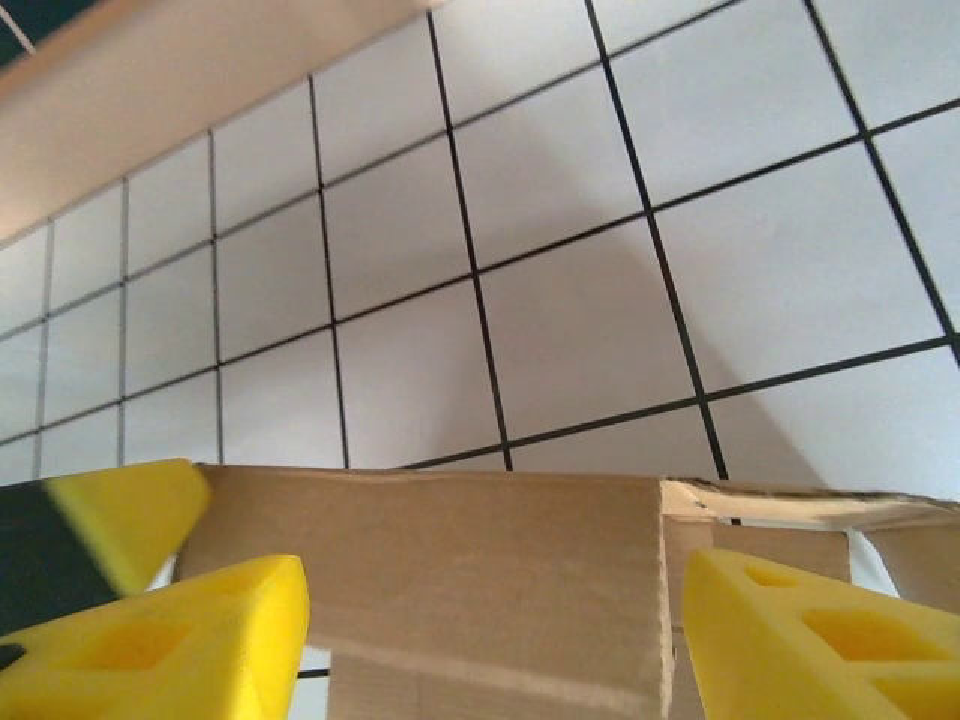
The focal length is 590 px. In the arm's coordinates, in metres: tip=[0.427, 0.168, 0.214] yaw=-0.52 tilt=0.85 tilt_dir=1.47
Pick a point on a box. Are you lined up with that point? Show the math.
Box: pixel (474, 593)
Spot straight below the gripper: (569, 573)
Offset right in the image ≈ -0.023 m
Offset up in the image ≈ -0.005 m
Image right, in the arm's axes = (cos(yaw), sin(yaw)) = (cos(-0.52), sin(-0.52)) = (0.868, -0.497)
Image up, in the arm's axes = (-sin(yaw), cos(yaw)) = (0.497, 0.868)
Move = offset right × image right + offset up × image up = -0.023 × (0.868, -0.497) + (-0.005) × (0.497, 0.868) = (-0.022, 0.007) m
New position = tip + move = (0.427, 0.168) + (-0.022, 0.007) = (0.405, 0.175) m
Distance to move = √((-0.022)² + 0.007²) = 0.023 m
Lined up (within 0.02 m)? 0.023 ≥ 0.02, so no
